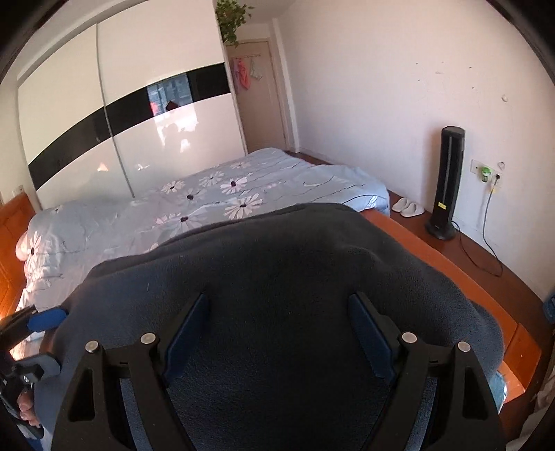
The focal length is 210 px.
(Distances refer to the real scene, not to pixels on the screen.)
Q1. What's the as-the-crow-flies distance from pixel (387, 225) to pixel (210, 64)?
A1. About 1.67 metres.

Q2. I want to know how far pixel (390, 176) is from the camera.
A2. About 1.58 metres.

Q3. Please tell me the depth of pixel (387, 225) as seen from the camera.
A3. About 0.54 metres.

